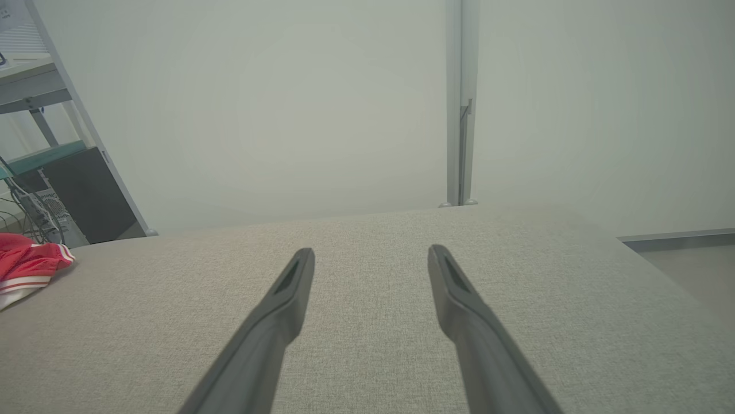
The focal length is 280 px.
Please give distance of the spot at (119, 236) from the spot at (483, 368). (Unit: m)
approx. 2.112 m

Please give distance of the spot at (259, 328) from the spot at (186, 342). (Unit: m)
approx. 0.278 m

Please give distance of the spot at (266, 52) from the spot at (219, 336). (Unit: m)
approx. 0.647 m

how far away is the spot at (186, 342) from the camera in this shot
(Unit: m)
approx. 0.285 m

Give me the depth of the spot at (483, 368). (Unit: m)
approx. 0.065 m

Determine whether the spot at (119, 236) or the spot at (219, 336) is closer to the camera.
the spot at (219, 336)

Which would the camera see as farther away: the spot at (608, 104) or the spot at (259, 328)?
the spot at (608, 104)

